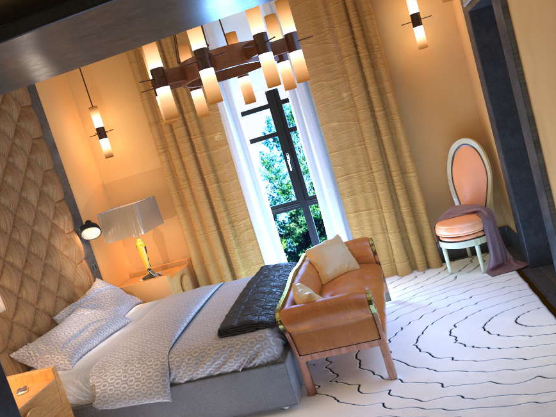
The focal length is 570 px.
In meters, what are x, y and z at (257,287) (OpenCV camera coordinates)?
(-0.16, 0.60, 4.30)

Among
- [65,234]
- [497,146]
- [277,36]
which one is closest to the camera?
[277,36]

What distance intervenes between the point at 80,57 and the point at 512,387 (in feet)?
8.80

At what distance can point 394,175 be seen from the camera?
5371mm

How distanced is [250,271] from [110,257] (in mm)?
1450

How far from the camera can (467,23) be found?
4.59m

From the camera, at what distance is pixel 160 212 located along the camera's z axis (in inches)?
239

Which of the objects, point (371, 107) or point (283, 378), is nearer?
point (283, 378)

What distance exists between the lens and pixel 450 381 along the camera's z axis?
3311mm

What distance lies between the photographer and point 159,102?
12.7 ft

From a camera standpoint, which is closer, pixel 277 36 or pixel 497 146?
pixel 277 36

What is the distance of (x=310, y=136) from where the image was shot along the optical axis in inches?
216

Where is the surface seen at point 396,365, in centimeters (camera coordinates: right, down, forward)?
(78, 103, 372)

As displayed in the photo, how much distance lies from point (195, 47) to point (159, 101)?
0.71 m

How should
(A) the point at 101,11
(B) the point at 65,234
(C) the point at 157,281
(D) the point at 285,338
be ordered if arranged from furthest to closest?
1. (C) the point at 157,281
2. (B) the point at 65,234
3. (D) the point at 285,338
4. (A) the point at 101,11

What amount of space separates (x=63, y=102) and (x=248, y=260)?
2467 mm

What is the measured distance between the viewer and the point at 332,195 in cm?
556

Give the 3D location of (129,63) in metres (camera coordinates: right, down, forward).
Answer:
(-1.52, -1.49, 5.83)

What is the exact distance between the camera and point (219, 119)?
563cm

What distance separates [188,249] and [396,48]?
2867 mm

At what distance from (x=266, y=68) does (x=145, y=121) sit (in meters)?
2.88

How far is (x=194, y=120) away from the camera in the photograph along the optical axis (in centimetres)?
562
